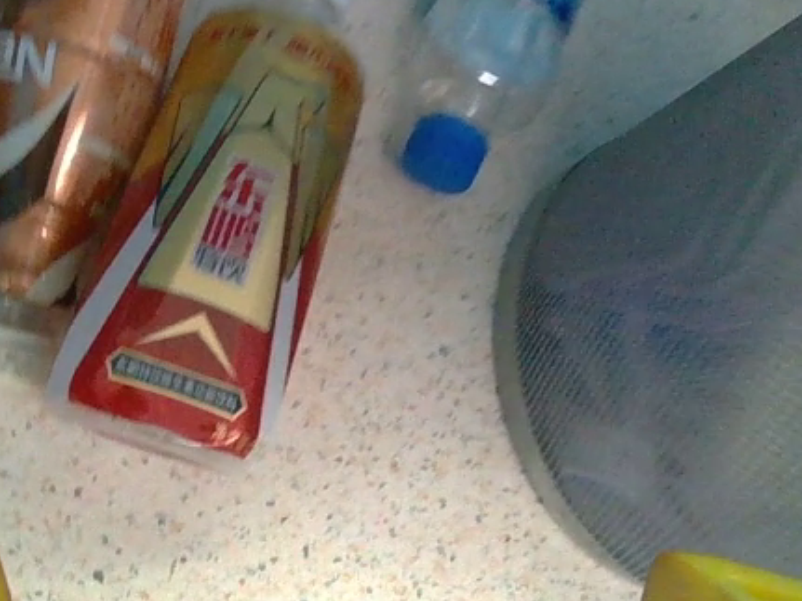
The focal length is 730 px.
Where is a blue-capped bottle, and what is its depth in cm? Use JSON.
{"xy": [499, 36], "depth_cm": 27.6}
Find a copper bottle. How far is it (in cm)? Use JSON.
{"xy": [73, 86], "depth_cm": 21.1}
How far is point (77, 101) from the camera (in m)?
0.21
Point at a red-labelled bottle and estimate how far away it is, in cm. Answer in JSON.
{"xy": [216, 261], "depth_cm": 20.5}
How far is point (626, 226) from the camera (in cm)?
24.1
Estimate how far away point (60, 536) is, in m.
0.24
